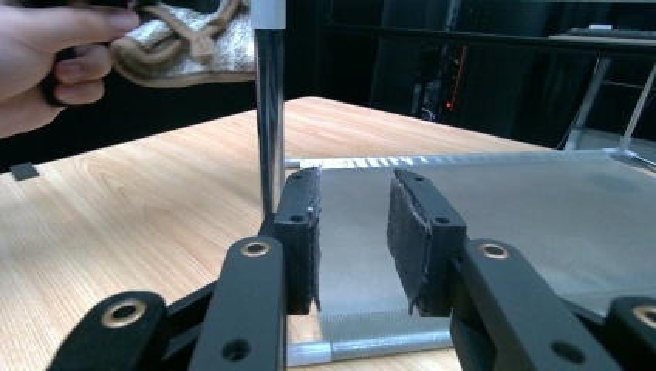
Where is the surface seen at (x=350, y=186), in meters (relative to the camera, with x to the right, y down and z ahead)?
(0.026, 0.001, 0.378)

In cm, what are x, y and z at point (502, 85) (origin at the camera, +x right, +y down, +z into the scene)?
(80.9, -46.1, 154.9)

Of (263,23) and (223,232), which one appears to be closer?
(263,23)

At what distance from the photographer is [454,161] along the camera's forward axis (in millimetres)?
441

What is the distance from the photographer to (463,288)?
0.233 feet

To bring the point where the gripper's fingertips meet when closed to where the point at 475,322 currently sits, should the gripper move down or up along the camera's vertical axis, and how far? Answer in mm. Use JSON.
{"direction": "down", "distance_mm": 21}

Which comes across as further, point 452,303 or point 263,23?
point 263,23

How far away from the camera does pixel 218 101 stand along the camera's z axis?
134.7cm

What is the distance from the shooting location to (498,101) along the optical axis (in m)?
1.574

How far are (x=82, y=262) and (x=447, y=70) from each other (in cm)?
200.9

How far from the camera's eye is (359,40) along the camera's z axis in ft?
4.770

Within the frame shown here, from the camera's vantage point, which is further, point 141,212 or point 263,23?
point 141,212

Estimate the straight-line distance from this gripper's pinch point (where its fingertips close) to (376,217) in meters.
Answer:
0.217

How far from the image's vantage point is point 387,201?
0.350m

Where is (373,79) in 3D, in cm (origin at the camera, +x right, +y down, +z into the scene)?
(20.4, -46.4, 147.5)

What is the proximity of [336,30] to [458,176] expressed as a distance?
48.72 inches

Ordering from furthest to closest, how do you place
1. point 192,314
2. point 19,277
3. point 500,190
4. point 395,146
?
1. point 395,146
2. point 500,190
3. point 19,277
4. point 192,314

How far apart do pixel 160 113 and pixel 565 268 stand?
1.179 m

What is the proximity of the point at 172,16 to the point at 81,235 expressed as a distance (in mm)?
202

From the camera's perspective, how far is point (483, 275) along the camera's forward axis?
6.3 cm

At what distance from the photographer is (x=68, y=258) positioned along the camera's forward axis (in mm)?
263

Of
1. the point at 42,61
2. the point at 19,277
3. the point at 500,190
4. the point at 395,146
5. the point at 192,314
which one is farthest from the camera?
the point at 395,146

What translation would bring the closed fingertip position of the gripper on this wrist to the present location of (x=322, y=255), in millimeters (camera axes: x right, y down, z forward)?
(-12, 50, 159)

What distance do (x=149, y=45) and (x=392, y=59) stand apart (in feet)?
4.519

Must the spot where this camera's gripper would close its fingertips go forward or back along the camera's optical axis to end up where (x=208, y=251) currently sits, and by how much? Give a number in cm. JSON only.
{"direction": "forward", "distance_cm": 16.2}

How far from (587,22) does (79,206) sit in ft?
5.618

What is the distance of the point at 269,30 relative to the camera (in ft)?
0.375
